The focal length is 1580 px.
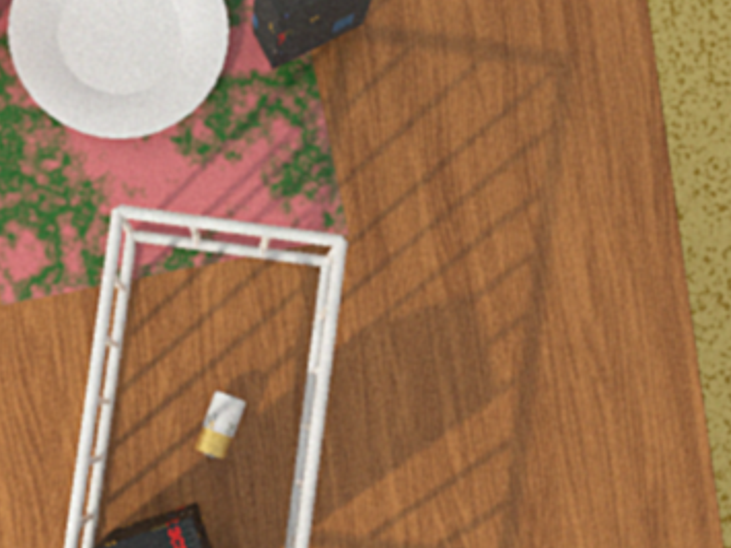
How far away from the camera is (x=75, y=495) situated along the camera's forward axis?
3.696ft

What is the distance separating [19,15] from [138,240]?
210mm

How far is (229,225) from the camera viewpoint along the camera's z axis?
3.783ft

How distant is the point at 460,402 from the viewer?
52.16 inches

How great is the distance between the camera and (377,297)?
1.327m

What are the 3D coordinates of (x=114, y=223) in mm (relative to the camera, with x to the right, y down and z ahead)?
(-183, -37, 1146)

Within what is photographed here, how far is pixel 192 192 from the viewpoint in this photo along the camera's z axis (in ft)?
4.332

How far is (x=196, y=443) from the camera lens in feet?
4.221

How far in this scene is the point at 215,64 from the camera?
1318 millimetres

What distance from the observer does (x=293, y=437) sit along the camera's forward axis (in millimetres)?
1310

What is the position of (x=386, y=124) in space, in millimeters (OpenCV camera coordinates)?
(17, -126, 1340)

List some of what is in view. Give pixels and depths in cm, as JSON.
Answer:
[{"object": "battery", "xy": [219, 425], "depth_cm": 127.9}, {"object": "plate", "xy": [118, 31], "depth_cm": 132.3}]
